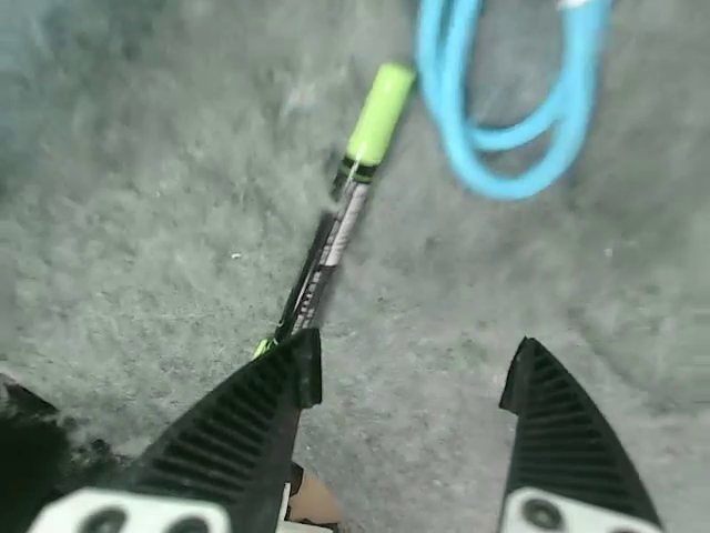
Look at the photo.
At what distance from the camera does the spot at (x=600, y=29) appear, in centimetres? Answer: 12.7 centimetres.
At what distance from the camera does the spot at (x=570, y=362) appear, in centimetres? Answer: 17.9 centimetres.
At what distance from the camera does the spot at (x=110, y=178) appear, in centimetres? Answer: 15.3 centimetres.
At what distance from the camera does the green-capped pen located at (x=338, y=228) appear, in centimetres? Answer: 15.7 centimetres.
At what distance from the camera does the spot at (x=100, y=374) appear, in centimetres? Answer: 19.2 centimetres.
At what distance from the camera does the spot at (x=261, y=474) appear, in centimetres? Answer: 8.6 centimetres.
